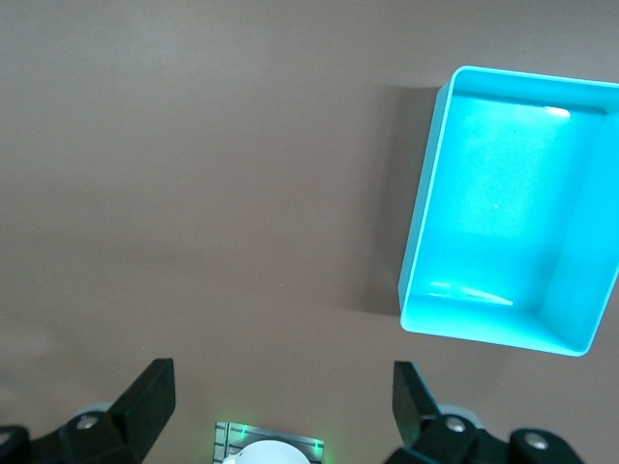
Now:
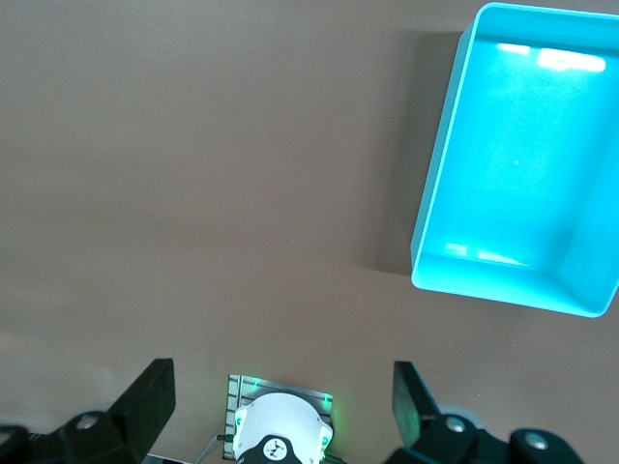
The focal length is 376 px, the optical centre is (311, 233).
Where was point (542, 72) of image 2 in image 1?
[514, 124]
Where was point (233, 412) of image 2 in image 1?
[220, 462]
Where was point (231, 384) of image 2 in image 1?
[218, 432]
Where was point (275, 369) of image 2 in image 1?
[263, 415]
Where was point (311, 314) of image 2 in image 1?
[301, 357]
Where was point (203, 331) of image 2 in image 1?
[190, 376]
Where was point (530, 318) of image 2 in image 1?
[517, 356]
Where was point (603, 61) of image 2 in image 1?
[568, 114]
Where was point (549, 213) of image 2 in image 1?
[529, 253]
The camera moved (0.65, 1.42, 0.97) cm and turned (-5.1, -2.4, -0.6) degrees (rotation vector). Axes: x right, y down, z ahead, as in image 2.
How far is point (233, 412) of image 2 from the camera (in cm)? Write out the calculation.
In image 1: (220, 462)
Lens distortion: small
Without the rotation = (220, 462) rotated by (5.1, 2.4, 0.6) degrees = (238, 416)
Parallax in x = 238 - 233 = 5 px, too small to triangulate
Estimated depth: about 73.1 cm
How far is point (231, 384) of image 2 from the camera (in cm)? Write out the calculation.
In image 1: (218, 432)
Lens distortion: small
Without the rotation = (218, 432) rotated by (5.1, 2.4, 0.6) degrees = (236, 389)
Parallax in x = 236 - 231 = 5 px, too small to triangulate
Estimated depth: about 70.5 cm
